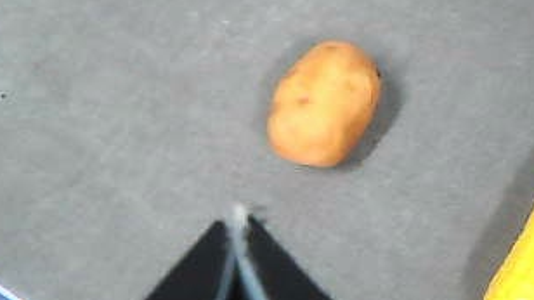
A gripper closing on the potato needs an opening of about 2.4 inches.
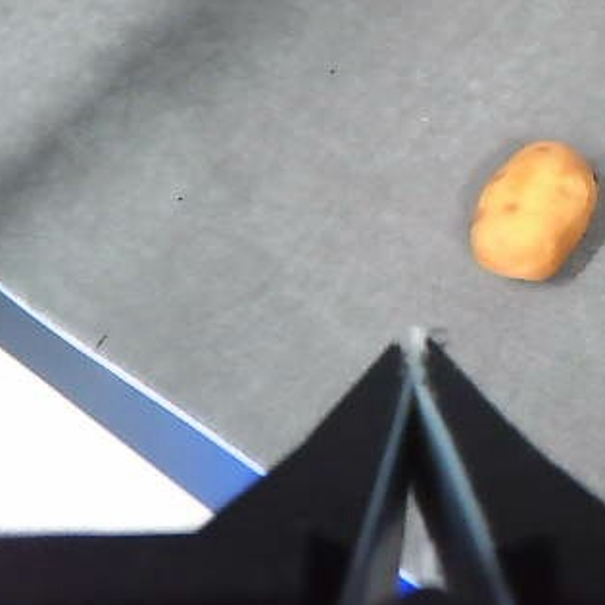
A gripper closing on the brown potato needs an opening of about 2.5 inches.
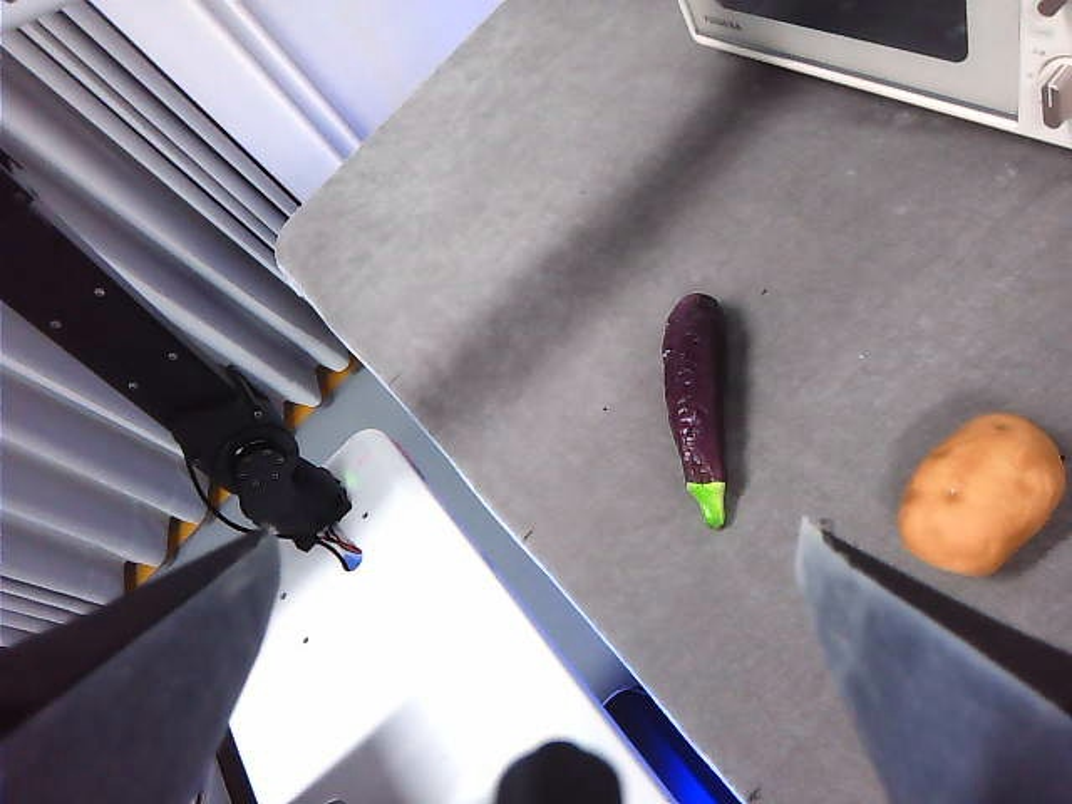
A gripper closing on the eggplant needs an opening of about 1.5 inches.
